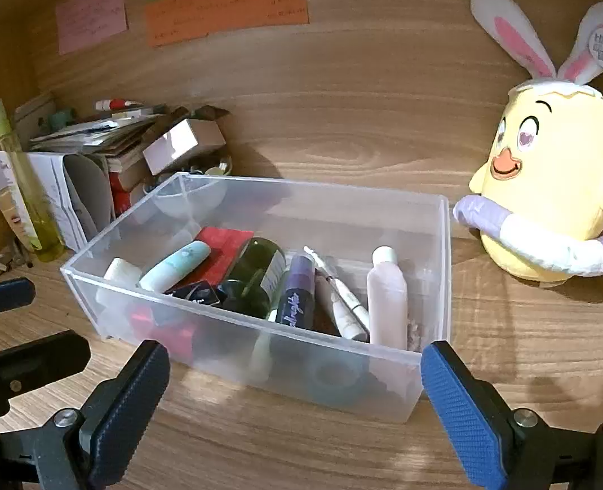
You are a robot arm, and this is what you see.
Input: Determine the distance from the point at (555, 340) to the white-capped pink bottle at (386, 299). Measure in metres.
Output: Straight line: 0.149 m.
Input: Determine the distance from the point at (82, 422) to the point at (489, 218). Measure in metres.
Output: Straight line: 0.265 m.
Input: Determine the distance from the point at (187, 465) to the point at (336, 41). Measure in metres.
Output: Straight line: 0.392 m.
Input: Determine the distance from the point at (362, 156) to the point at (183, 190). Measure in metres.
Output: Straight line: 0.202 m.
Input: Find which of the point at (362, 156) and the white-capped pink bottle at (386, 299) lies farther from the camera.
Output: Looks like the point at (362, 156).
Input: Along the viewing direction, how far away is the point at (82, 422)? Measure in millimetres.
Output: That's 61 mm.
